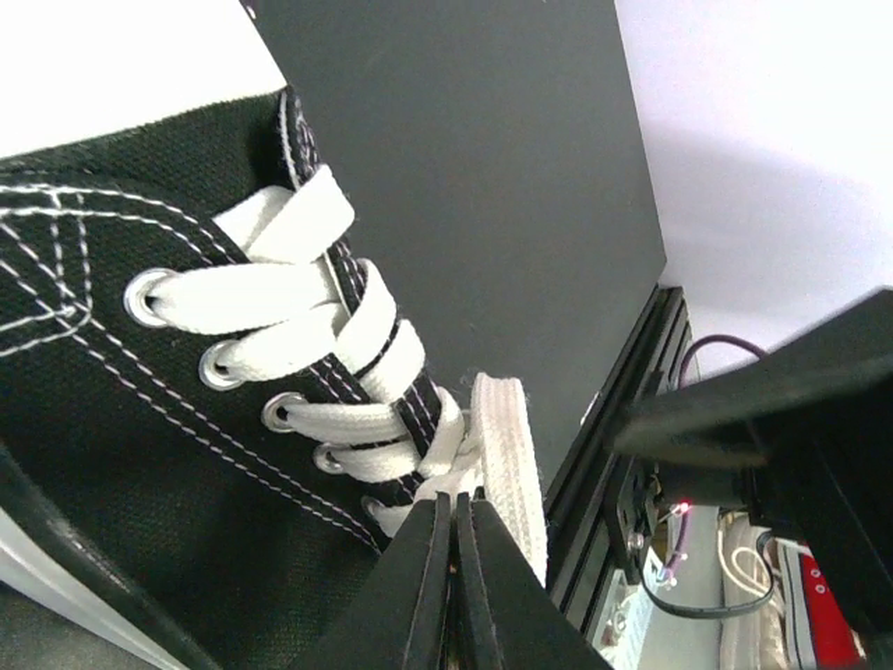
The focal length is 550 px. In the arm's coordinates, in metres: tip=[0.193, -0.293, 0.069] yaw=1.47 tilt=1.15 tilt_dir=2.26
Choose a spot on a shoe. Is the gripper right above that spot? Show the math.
Shoe: pixel (228, 425)
Spot straight below the gripper: (309, 521)
Offset right in the picture ≈ -0.024 m
Offset up in the picture ≈ 0.018 m
Picture right, in the arm's axes = (cos(yaw), sin(yaw)) = (cos(1.47), sin(1.47)) = (0.101, 0.995)
Picture up, in the arm's axes = (-sin(yaw), cos(yaw)) = (-0.995, 0.101)
Move = offset right · picture right + offset up · picture up = -0.024 · (0.101, 0.995) + 0.018 · (-0.995, 0.101) = (-0.020, -0.022) m
Goal = tip + move = (0.193, -0.293) + (-0.020, -0.022) = (0.173, -0.315) m
Distance to move = √((-0.020)² + (-0.022)²) = 0.030 m
Lined up (within 0.02 m)? 0.030 ≥ 0.02, so no
